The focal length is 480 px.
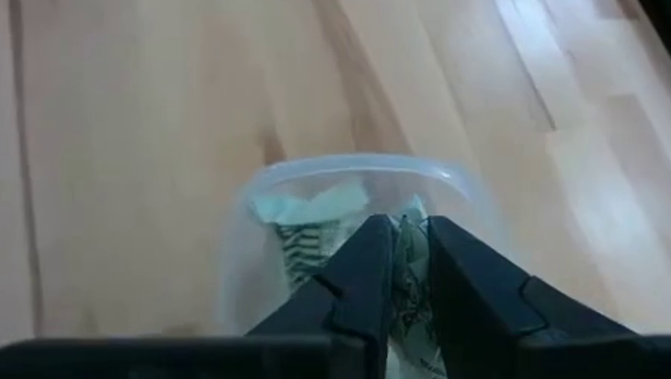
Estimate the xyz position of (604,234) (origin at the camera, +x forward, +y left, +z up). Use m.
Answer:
(0.224, -0.129, -0.021)

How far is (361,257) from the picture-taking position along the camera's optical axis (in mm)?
83

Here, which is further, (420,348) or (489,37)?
(489,37)

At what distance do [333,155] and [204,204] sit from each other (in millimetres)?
54

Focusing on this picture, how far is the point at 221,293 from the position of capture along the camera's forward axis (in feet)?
0.545

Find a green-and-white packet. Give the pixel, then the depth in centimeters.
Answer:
(410,251), 10.6 centimeters

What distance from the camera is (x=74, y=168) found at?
16.8cm

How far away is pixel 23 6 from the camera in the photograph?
0.183m

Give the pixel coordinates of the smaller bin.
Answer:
(348, 177)

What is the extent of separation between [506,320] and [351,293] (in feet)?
0.072

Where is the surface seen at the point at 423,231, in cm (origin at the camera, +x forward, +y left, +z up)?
(10.6, -1.9, -0.9)

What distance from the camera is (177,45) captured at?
0.196 m

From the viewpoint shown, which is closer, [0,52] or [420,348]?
[420,348]

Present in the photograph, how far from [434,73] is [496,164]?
53 millimetres

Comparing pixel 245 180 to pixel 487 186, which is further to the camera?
pixel 487 186

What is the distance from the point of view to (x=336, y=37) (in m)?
0.220

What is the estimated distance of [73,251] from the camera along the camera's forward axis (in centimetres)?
15.9

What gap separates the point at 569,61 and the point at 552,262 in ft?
0.401

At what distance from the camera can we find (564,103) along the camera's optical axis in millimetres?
249
